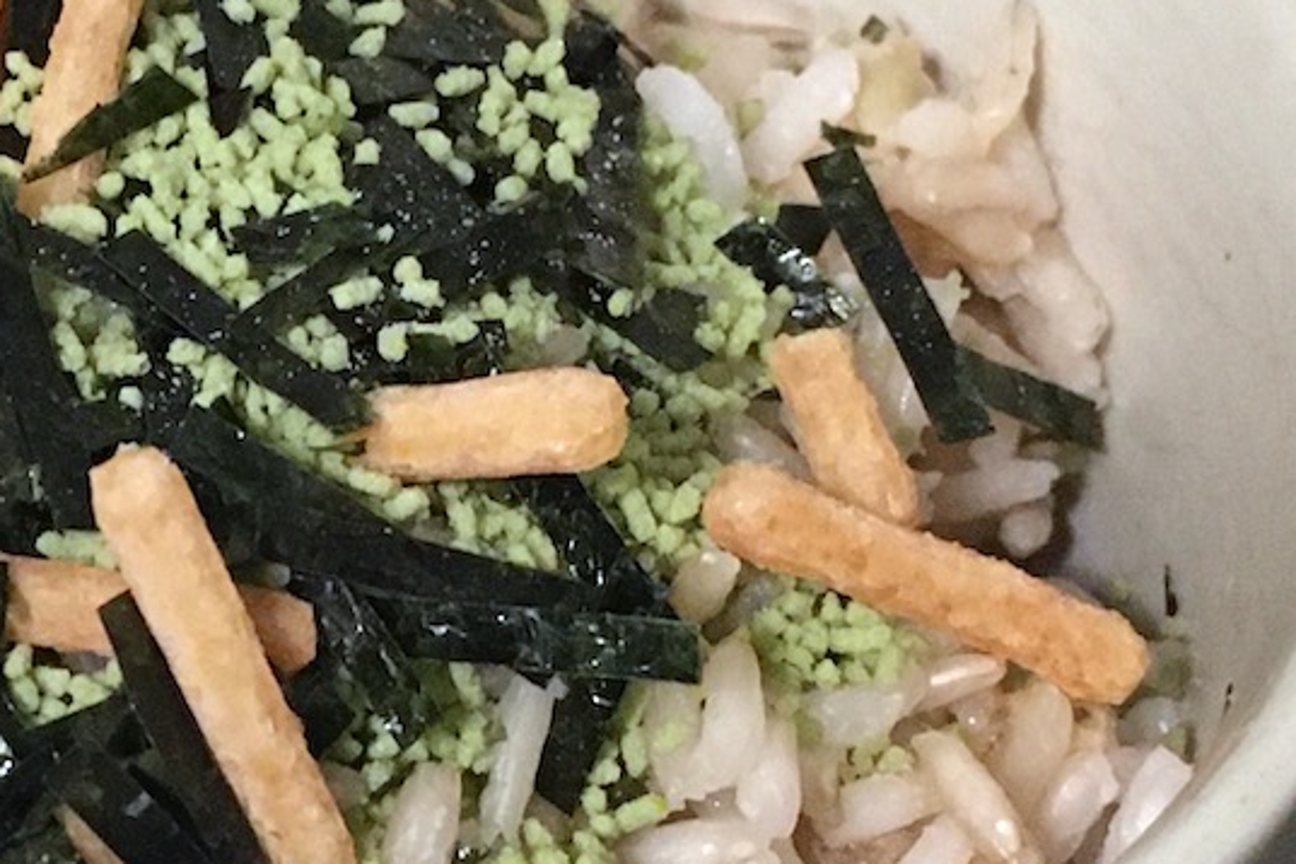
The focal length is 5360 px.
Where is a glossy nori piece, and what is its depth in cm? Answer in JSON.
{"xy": [898, 293], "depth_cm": 29.2}
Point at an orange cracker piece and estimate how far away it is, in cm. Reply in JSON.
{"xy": [30, 594], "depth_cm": 26.7}
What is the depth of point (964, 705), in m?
0.281
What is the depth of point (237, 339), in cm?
27.7
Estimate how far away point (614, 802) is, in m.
0.273
